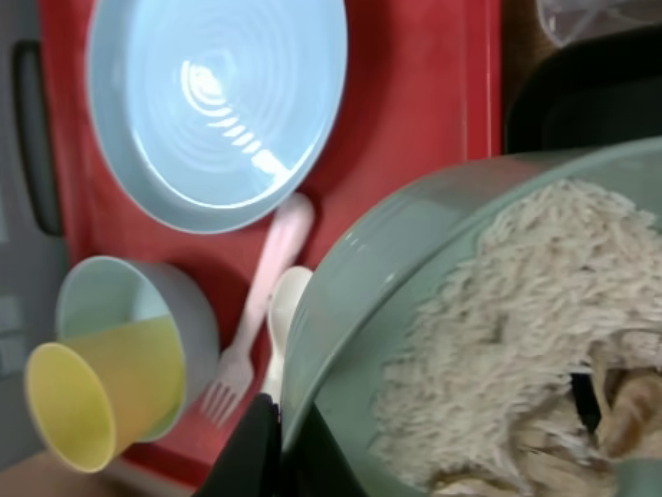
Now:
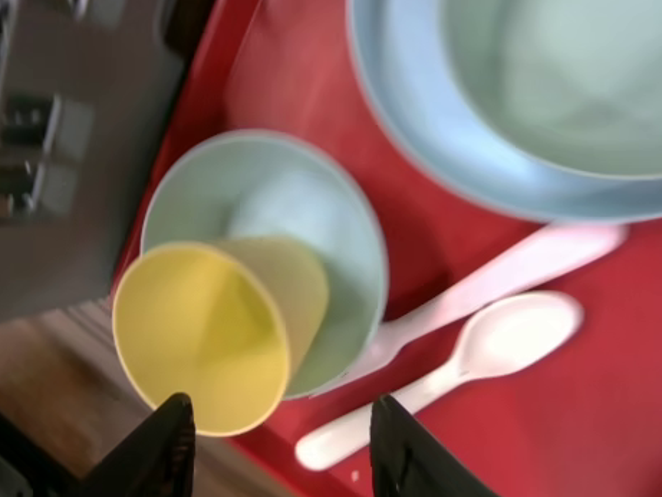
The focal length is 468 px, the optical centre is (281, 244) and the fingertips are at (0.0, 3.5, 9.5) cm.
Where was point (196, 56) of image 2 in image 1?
[66, 226]
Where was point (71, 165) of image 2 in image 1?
[16, 334]
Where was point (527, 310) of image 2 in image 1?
[290, 286]
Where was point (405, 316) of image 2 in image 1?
[236, 335]
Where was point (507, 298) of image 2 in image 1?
[276, 285]
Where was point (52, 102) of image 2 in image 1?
out of view
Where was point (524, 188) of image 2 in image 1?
[241, 203]
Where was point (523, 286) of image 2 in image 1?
[279, 270]
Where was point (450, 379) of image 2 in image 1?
[278, 364]
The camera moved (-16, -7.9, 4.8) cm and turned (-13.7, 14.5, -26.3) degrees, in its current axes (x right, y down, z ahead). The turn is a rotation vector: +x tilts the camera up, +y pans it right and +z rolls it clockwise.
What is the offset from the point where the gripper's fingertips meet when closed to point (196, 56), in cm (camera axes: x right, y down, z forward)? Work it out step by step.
Same point in image 1: (66, 226)
Lens distortion: small
Corrected for the turn = (66, 226) rotated by (13.7, -14.5, 26.3) degrees = (-50, -50)
Disparity in x = -50 - 196 = -246 px
Pixels from centre = -50 - 281 = -331 px
Depth = (focal length * move right - pixels from centre * move ahead) / disparity = (468 * (-16) - (-331) * 4.8) / (-246) = (-7488 - (-1588.8)) / (-246) = -5899.2 / (-246) = 24.0 cm
Right of the camera = (x - centre x) * depth / focal length = (196 - 281) * 24.0 / 468 = -4.4 cm
Down from the camera = (y - centre y) * depth / focal length = (56 - 244) * 24.0 / 468 = -9.6 cm
Offset = (right, down, depth) - fingertips = (-4.4, -9.6, 24.0) - (0.0, 3.5, 9.5) = (-4.4, -13.1, 14.5) cm
Would closing now pinch that exact spot? no
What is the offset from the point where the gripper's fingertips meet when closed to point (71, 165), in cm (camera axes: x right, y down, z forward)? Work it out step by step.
Same point in image 1: (16, 334)
Lens distortion: small
Corrected for the turn = (16, 334) rotated by (13.7, -14.5, 26.3) degrees = (-162, 44)
Disparity in x = -162 - 71 = -233 px
Pixels from centre = -162 - 281 = -443 px
Depth = (focal length * move right - pixels from centre * move ahead) / disparity = (468 * (-16) - (-443) * 4.8) / (-233) = (-7488 - (-2126.4)) / (-233) = -5361.6 / (-233) = 23.0 cm
Right of the camera = (x - centre x) * depth / focal length = (71 - 281) * 23.0 / 468 = -10.3 cm
Down from the camera = (y - centre y) * depth / focal length = (165 - 244) * 23.0 / 468 = -3.9 cm
Offset = (right, down, depth) - fingertips = (-10.3, -3.9, 23.0) - (0.0, 3.5, 9.5) = (-10.3, -7.4, 13.5) cm
Would closing now pinch that exact spot? no
